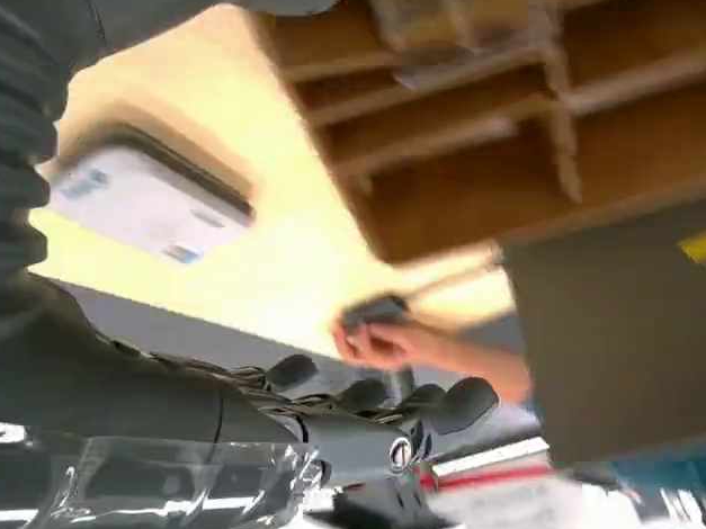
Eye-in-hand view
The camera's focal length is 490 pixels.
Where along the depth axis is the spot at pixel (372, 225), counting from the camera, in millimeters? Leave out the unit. 262
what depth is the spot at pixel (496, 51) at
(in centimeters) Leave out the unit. 18.6
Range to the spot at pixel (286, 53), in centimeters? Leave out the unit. 19.7
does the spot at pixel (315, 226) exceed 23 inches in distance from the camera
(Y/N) N
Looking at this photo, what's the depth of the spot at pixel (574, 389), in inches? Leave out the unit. 14.3
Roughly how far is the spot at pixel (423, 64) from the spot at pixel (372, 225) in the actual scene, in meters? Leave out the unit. 0.093
